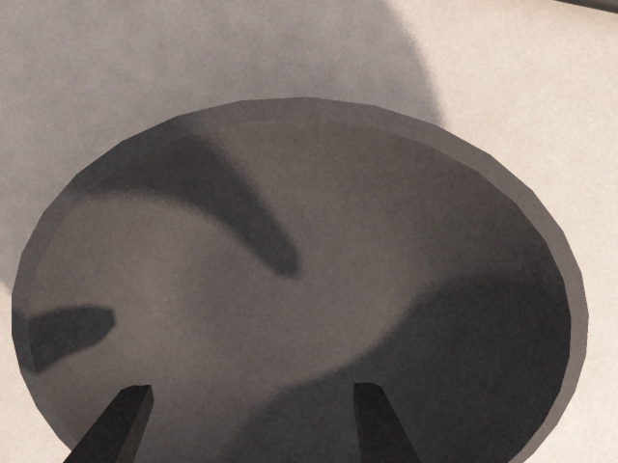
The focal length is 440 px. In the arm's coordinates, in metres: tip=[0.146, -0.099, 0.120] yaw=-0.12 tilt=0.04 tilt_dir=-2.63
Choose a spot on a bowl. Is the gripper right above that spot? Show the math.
Bowl: pixel (301, 289)
Where the gripper would land: (263, 328)
Error right in the image ≈ 0.010 m
Error up in the image ≈ 0.011 m
Image right, in the arm's axes = (cos(yaw), sin(yaw)) = (cos(-0.12), sin(-0.12)) = (0.993, -0.120)
Image up, in the arm's axes = (-sin(yaw), cos(yaw)) = (0.120, 0.993)
Move = error right × image right + error up × image up = 0.010 × (0.993, -0.120) + 0.011 × (0.120, 0.993) = (0.011, 0.010) m
New position = tip + move = (0.146, -0.099) + (0.011, 0.010) = (0.157, -0.089) m
Length of the move = √(0.011² + 0.010²) = 0.015 m
Lined up (within 0.02 m)? 0.015 < 0.02, so yes
